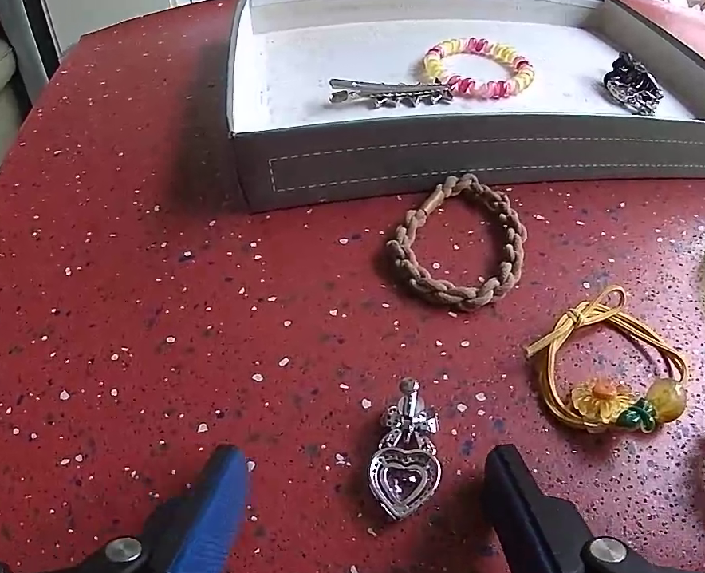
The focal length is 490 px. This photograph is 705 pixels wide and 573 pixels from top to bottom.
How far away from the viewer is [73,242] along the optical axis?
0.192 meters

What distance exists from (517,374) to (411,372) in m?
0.032

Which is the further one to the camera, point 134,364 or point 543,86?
point 543,86

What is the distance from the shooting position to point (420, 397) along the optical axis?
0.128m

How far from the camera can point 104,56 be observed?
340 millimetres

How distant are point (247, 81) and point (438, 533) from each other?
22.6 centimetres

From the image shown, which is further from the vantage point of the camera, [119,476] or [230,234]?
[230,234]

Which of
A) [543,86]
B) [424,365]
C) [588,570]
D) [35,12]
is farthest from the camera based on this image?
[35,12]

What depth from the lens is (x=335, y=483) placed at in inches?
4.82

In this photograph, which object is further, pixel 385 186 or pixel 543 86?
pixel 543 86

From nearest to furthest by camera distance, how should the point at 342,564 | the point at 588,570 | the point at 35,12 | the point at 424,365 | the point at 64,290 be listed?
the point at 588,570, the point at 342,564, the point at 424,365, the point at 64,290, the point at 35,12

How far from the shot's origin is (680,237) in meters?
0.179

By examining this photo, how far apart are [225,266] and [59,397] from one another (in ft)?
0.249

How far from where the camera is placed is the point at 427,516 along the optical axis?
115 millimetres

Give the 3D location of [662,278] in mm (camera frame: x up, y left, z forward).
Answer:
(5, -120, 164)

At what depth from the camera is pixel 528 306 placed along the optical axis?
15.7cm

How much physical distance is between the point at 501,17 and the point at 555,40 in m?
0.048

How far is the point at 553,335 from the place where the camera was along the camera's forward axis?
0.138 metres

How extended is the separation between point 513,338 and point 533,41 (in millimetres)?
259

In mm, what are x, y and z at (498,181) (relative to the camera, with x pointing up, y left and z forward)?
(44, -60, 195)

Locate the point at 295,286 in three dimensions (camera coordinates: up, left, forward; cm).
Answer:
(0.0, 1.9, 16.7)

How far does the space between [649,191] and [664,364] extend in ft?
0.324

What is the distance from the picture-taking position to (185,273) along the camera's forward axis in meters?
0.174
